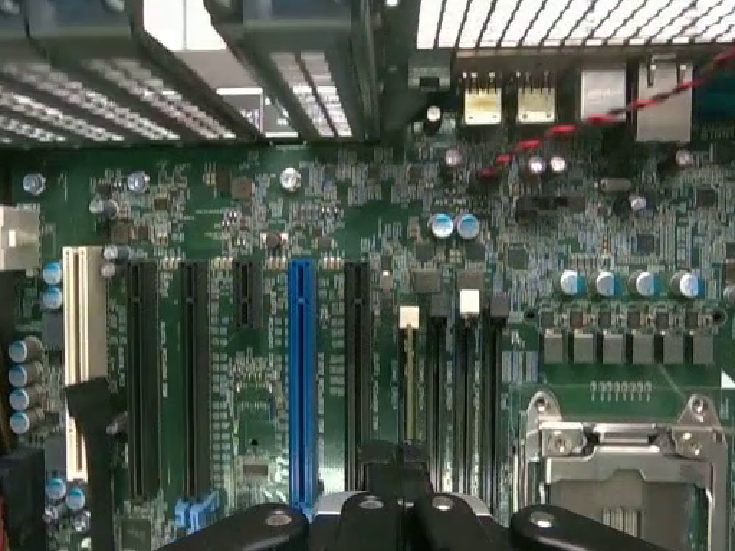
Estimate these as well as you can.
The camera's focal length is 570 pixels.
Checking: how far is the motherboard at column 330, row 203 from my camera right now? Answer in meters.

About 0.211 m.

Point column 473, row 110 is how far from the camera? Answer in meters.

About 0.192 m.

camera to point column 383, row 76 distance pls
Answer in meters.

About 0.188 m.

